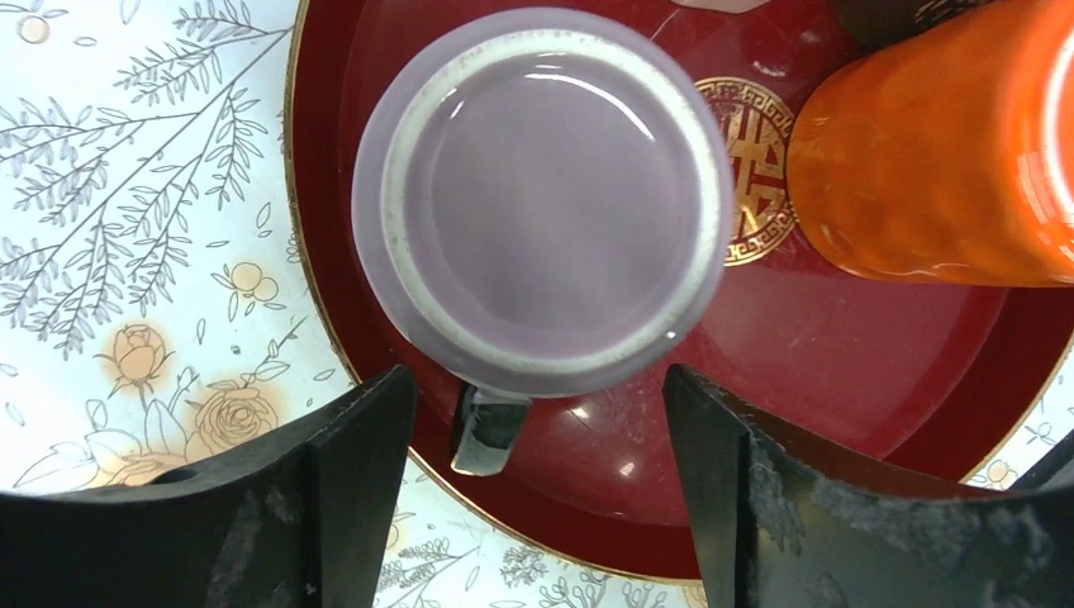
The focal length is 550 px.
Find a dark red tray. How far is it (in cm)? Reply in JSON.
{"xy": [811, 380], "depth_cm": 22.3}
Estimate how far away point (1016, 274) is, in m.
0.15
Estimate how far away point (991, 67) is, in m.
0.14
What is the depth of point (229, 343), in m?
0.19
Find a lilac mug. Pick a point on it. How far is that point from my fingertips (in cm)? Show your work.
Where the fingertips would meet: pixel (539, 377), depth ≈ 14.9 cm
Lilac mug: pixel (545, 203), depth ≈ 11.4 cm
Ahead = object depth - fingertip depth = 11.4 - 14.9 = -3.5 cm
Right of the fingertips ≈ 0.1 cm
Down from the fingertips ≈ -4.0 cm
Distance = √(ahead² + right² + down²) = √((-3.5)² + 0.1² + (-4.0)²) = 5.3 cm
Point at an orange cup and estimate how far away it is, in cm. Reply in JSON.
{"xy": [937, 152], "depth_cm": 14.7}
